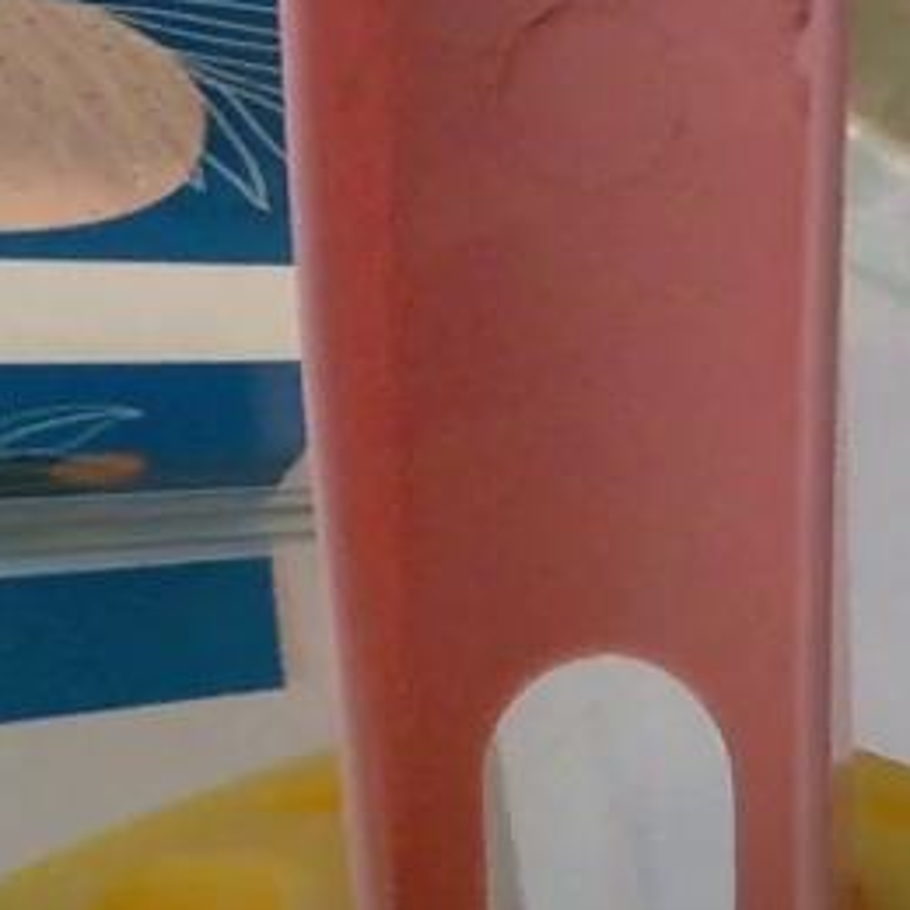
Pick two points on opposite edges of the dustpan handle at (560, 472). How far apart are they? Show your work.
Real span ≈ 2.6 cm
Edges: (319, 484), (829, 460)
Apparent span = sqrt((829 - 319)^2 + (484 - 460)^2) = 511 px
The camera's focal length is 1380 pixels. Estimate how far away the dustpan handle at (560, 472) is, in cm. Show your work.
Distance from the camera = focal length * real span / apparent span = 1380 * 2.6 / 511 = 7.0 cm
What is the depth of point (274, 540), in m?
1.019
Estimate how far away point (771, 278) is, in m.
0.071
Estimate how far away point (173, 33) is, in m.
0.487
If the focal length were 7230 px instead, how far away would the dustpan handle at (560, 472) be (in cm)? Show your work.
Distance from the camera = focal length * real span / apparent span = 7230 * 2.6 / 511 = 36.8 cm
